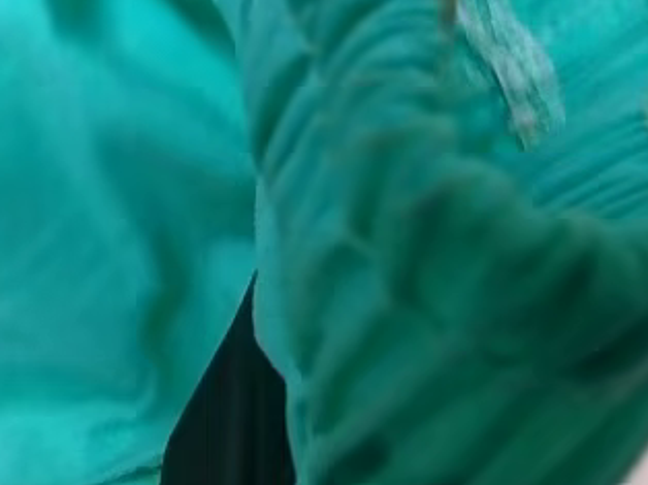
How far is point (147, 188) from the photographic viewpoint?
9.6cm

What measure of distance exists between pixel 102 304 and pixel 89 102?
25 mm

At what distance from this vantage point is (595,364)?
60mm

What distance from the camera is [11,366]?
10.3 cm

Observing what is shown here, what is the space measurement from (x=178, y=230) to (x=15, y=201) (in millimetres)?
21

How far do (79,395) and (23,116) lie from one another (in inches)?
1.40

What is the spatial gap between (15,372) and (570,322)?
7.3 cm

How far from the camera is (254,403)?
0.223ft

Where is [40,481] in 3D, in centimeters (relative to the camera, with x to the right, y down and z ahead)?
(-3.5, 3.0, 10.1)

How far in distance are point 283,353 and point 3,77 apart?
54 millimetres

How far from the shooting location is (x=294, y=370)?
66 millimetres

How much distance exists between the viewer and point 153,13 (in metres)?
0.10

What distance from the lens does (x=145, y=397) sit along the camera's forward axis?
10.1 cm

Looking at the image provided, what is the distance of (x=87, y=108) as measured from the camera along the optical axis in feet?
0.31

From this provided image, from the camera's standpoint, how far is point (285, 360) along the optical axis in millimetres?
67

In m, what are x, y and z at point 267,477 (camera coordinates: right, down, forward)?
(-0.005, 0.018, 0.065)

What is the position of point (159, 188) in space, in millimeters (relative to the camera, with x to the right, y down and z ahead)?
(-19, -6, 96)
